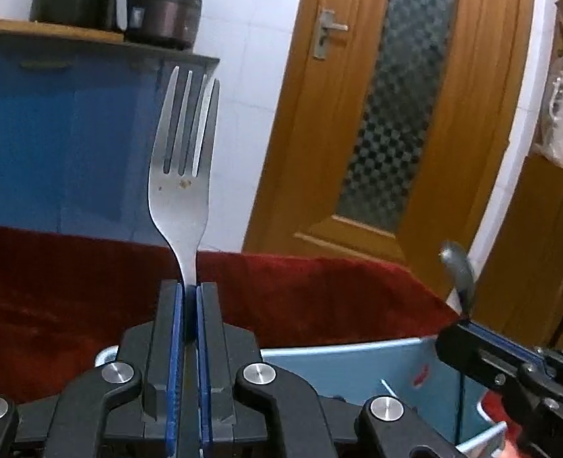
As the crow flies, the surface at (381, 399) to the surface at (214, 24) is 1.52 m.
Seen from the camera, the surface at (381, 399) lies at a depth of 0.08 m.
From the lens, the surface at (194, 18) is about 1.24 m away.
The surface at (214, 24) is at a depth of 1.36 m.
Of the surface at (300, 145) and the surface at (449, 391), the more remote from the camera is the surface at (300, 145).
